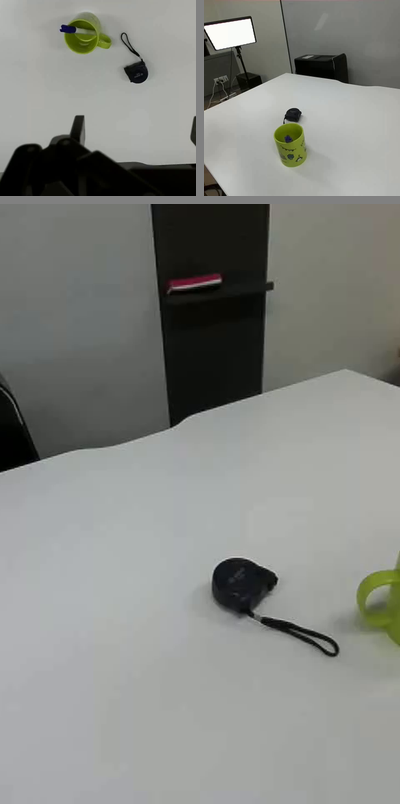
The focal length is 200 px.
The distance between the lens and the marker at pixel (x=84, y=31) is 51.3 centimetres.
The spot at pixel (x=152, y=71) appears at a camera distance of 62.8 centimetres.
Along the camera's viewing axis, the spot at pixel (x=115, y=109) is 72.0 centimetres out.
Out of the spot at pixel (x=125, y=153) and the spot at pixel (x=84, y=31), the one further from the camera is the spot at pixel (x=125, y=153).
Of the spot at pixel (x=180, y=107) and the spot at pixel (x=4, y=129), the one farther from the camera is the spot at pixel (x=4, y=129).
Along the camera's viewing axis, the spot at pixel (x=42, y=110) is 75.0 centimetres out.
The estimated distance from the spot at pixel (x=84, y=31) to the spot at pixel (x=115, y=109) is 31.1 centimetres.
